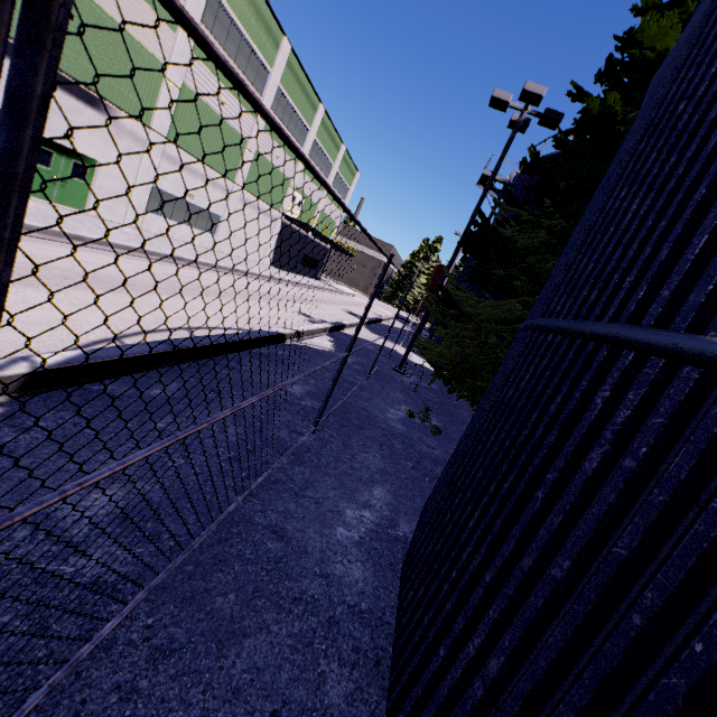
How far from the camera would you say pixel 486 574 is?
2.10 metres

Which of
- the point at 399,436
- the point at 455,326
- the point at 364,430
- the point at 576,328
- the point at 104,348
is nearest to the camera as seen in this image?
the point at 576,328

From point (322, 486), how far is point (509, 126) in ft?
47.7

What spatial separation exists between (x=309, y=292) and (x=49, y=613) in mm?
28058

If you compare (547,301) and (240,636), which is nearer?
(240,636)

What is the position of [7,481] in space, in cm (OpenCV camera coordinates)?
(-302, 105, 308)

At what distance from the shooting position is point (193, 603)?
266 centimetres

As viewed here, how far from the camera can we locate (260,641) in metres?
2.61

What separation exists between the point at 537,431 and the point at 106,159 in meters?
22.2

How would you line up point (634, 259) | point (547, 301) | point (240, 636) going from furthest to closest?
point (547, 301) → point (240, 636) → point (634, 259)

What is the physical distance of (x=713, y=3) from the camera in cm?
288

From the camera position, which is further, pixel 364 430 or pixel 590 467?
pixel 364 430

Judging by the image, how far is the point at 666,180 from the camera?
2.20 m

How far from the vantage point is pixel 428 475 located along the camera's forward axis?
21.0 ft

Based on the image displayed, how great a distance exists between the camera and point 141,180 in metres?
19.0

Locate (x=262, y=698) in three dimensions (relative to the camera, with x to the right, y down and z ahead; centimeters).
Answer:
(-61, 217, 229)

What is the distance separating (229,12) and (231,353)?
22.2m

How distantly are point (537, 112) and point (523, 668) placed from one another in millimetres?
15018

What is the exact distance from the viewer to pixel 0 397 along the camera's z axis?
3.95 metres

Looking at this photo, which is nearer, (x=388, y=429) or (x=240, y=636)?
(x=240, y=636)

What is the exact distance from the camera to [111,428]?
14.3ft

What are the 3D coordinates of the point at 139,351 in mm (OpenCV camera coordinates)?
(-3506, -117, 5738)

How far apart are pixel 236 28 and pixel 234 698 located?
93.9 ft
